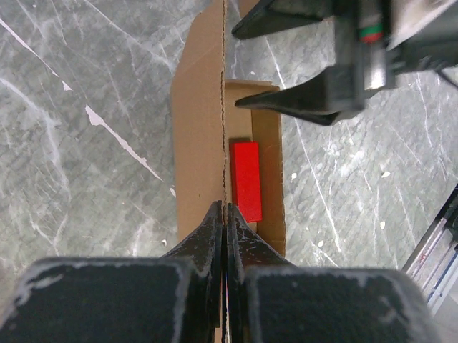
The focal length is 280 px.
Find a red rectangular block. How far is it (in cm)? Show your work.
Pixel: (244, 151)
Opposite edges: (232, 182), (259, 181)
Size in the image = √((259 − 232)² + (182 − 181)²) = 27 px
Real size ≈ 3.1 cm
Distance from the camera = focal length × real size ÷ size in the image = 280 × 3.1 ÷ 27 = 32.1 cm
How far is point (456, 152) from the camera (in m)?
0.446
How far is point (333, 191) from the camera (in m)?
0.362
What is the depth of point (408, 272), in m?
0.405
